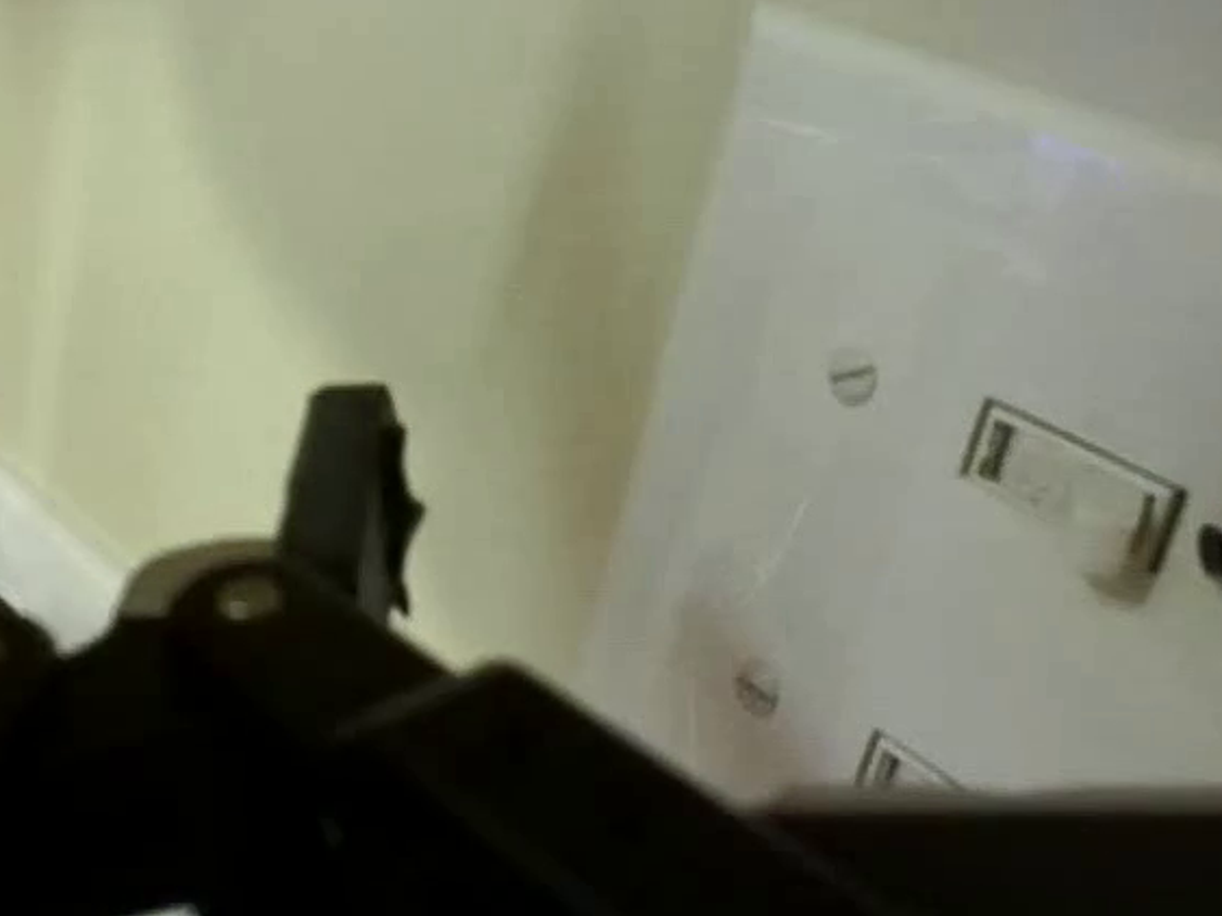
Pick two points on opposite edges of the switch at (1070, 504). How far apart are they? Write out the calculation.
Physical size ~ 2.5 cm
Opposite edges: (963, 451), (1166, 551)
Size in pixels = sqrt((1166 - 963)**2 + (551 - 451)**2) = 226 px
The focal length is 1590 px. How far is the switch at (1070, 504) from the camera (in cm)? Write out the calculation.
Depth = focal length * physical size / size in pixels = 1590 * 2.5 / 226 = 17.6 cm
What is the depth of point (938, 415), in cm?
19.1
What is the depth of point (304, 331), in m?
0.286
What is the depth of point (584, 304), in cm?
23.4
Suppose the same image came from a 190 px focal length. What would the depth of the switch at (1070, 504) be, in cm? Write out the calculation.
Depth = focal length * physical size / size in pixels = 190 * 2.5 / 226 = 2.1 cm
